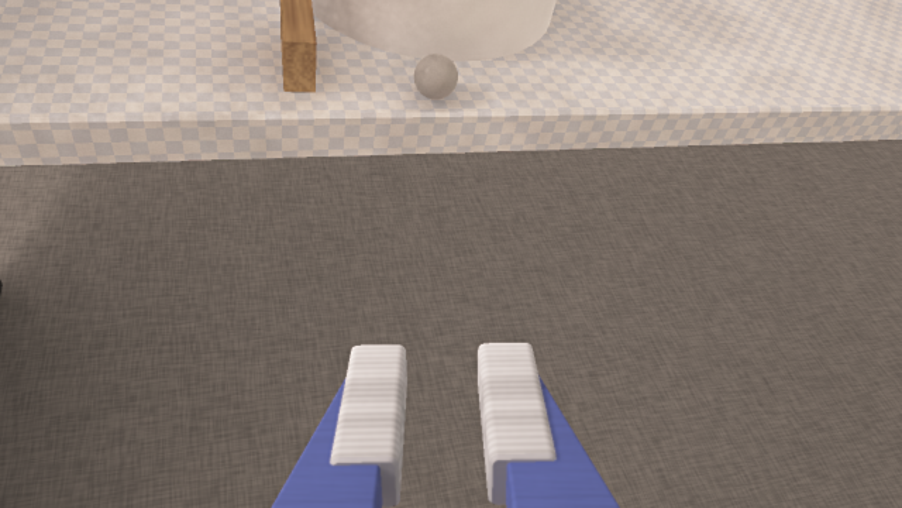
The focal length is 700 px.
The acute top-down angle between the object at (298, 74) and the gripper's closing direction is 80 degrees.
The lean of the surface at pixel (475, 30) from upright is 0 degrees.
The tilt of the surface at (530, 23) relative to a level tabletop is 90 degrees.
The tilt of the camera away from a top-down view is 45 degrees.
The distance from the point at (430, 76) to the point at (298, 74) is 7.2 cm.
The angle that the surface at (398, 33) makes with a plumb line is 0 degrees.
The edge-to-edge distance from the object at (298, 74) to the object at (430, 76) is 5.5 cm.
